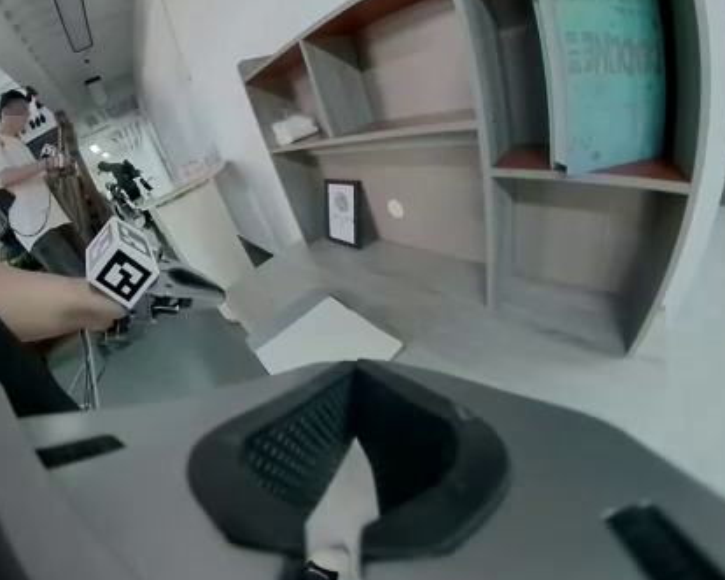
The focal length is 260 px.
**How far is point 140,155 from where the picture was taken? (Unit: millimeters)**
3565 millimeters, roughly.

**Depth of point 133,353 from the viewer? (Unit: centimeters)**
Around 143.9 centimeters.

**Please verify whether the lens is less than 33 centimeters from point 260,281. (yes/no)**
No

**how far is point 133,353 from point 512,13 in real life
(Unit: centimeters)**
Close to 226.8 centimeters.

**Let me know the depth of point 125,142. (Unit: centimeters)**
Somewhere near 335.5 centimeters.

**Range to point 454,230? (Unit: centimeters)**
Roughly 58.7 centimeters from the viewpoint.

